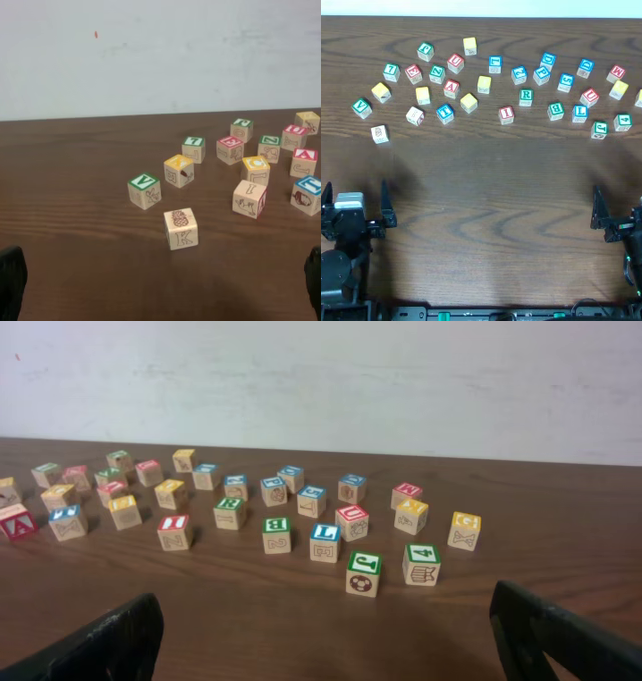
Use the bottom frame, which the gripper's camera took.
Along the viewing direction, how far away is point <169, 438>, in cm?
Point <169, 438> sits about 66.5 cm away.

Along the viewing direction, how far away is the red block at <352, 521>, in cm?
The red block at <352, 521> sits about 37.9 cm away.

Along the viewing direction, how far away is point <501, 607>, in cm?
Point <501, 607> sits about 9.0 cm away.

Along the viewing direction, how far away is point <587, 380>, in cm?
Point <587, 380> sits about 51.0 cm away.

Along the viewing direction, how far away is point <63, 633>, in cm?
Point <63, 633> sits about 28.5 cm away.

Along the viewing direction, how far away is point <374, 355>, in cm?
Point <374, 355> sits about 53.3 cm away.

